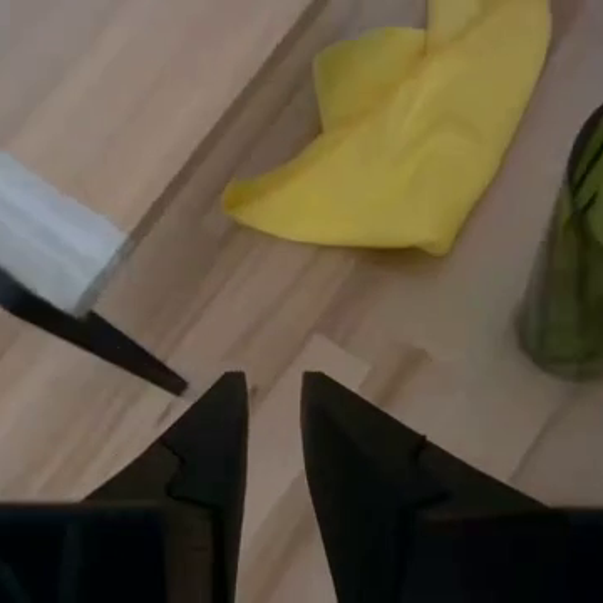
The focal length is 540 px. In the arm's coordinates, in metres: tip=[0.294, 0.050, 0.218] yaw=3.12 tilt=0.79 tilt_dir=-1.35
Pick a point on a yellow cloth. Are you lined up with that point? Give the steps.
Yellow cloth: at (422, 91)
Where the gripper would land if it went straight down: (341, 493)
Error right in the image ~ 0.072 m
Error up in the image ~ 0.229 m
Image right, in the arm's axes = (cos(yaw), sin(yaw)) = (cos(3.12), sin(3.12)) = (-1.000, 0.022)
Image up, in the arm's axes = (-sin(yaw), cos(yaw)) = (-0.022, -1.000)
Move = error right * image right + error up * image up = 0.072 * (-1.000, 0.022) + 0.229 * (-0.022, -1.000) = (-0.077, -0.227) m
Goal = tip + move = (0.294, 0.050) + (-0.077, -0.227) = (0.217, -0.177) m
Length of the move = sqrt((-0.077)**2 + (-0.227)**2) = 0.240 m
Lined up (within 0.02 m)? 0.240 >= 0.02, so no
